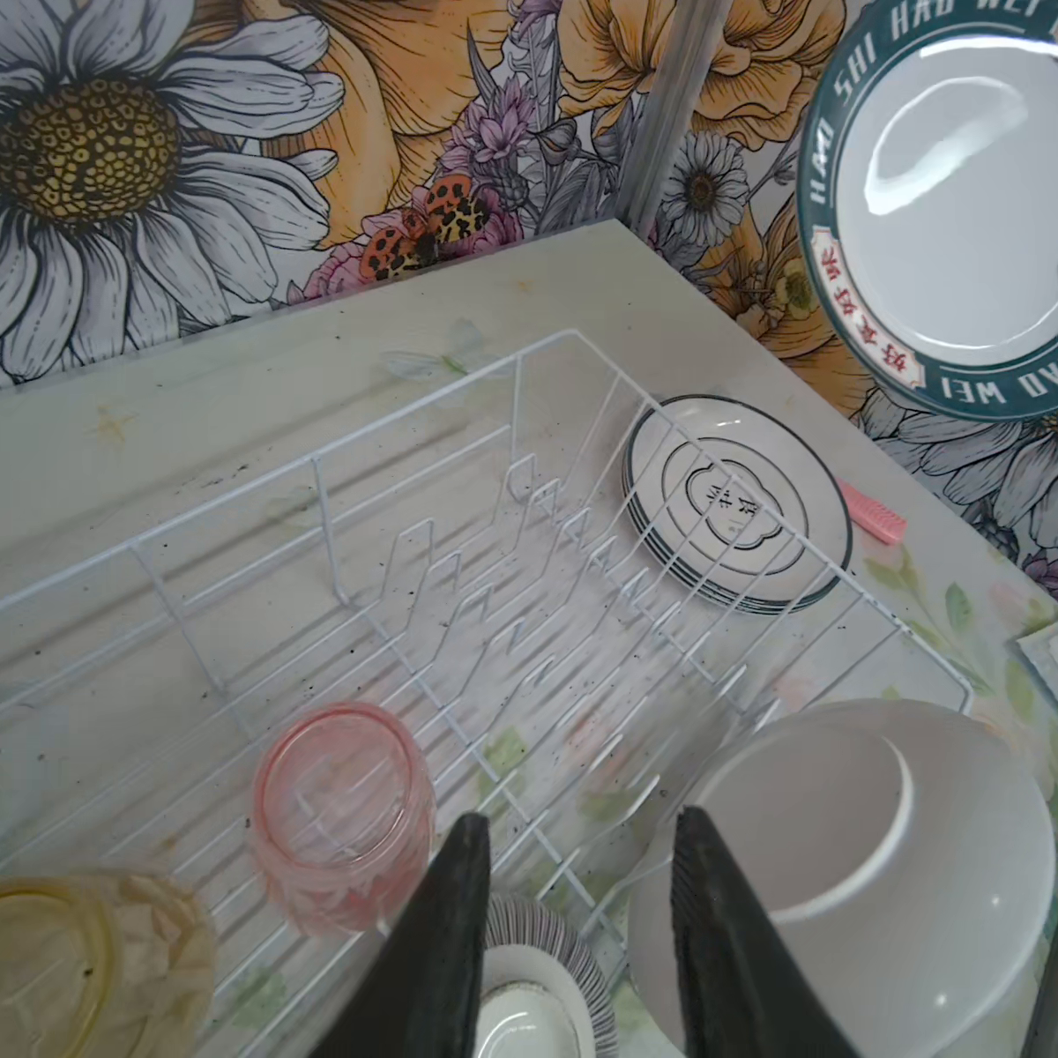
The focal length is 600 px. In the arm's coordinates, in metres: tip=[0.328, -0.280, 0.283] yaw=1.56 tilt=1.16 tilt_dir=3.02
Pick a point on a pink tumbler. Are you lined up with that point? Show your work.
Pink tumbler: at (341, 834)
Where the gripper would land if lowered straight down: (445, 969)
Error right in the picture ≈ -0.050 m
Error up in the picture ≈ 0.031 m
Picture right, in the arm's axes = (cos(yaw), sin(yaw)) = (cos(1.56), sin(1.56)) = (0.011, 1.000)
Picture up, in the arm's axes = (-sin(yaw), cos(yaw)) = (-1.000, 0.011)
Move = error right · picture right + error up · picture up = -0.050 · (0.011, 1.000) + 0.031 · (-1.000, 0.011) = (-0.032, -0.050) m
New position = tip + move = (0.328, -0.280) + (-0.032, -0.050) = (0.296, -0.330) m
Length of the move = √((-0.032)² + (-0.050)²) = 0.059 m
Lined up (within 0.02 m)? 0.059 ≥ 0.02, so no
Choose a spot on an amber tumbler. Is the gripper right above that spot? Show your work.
Amber tumbler: at (33, 971)
Where the gripper would land if lowered straight down: (445, 969)
Error right in the picture ≈ -0.130 m
Error up in the picture ≈ -0.007 m
Picture right, in the arm's axes = (cos(yaw), sin(yaw)) = (cos(1.56), sin(1.56)) = (0.011, 1.000)
Picture up, in the arm's axes = (-sin(yaw), cos(yaw)) = (-1.000, 0.011)
Move = error right · picture right + error up · picture up = -0.130 · (0.011, 1.000) + (-0.007) · (-1.000, 0.011) = (0.006, -0.130) m
New position = tip + move = (0.328, -0.280) + (0.006, -0.130) = (0.334, -0.410) m
Length of the move = √(0.006² + (-0.130)²) = 0.130 m
Lined up (within 0.02 m)? 0.130 ≥ 0.02, so no
